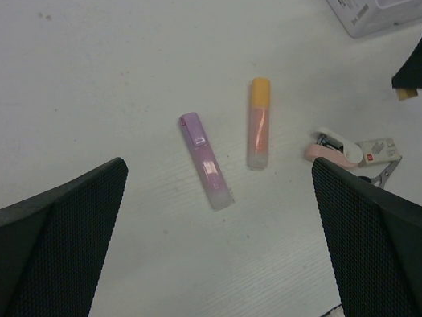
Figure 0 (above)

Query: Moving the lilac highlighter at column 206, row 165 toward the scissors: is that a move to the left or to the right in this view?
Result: Right
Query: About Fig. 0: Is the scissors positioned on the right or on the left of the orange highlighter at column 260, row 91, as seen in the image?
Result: Right
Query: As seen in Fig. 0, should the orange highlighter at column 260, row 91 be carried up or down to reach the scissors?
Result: Down
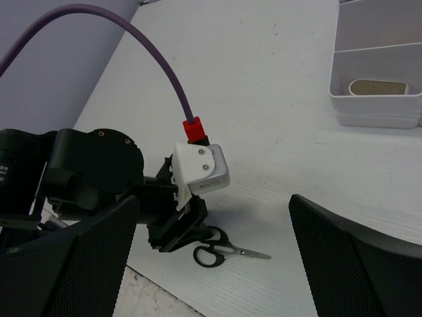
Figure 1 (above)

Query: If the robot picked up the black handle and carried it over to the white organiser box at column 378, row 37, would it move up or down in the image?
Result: Up
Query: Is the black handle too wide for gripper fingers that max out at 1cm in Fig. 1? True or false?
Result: True
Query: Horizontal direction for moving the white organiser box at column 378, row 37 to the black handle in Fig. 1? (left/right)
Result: Left
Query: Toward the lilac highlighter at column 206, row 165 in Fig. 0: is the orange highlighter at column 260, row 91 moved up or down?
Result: Down
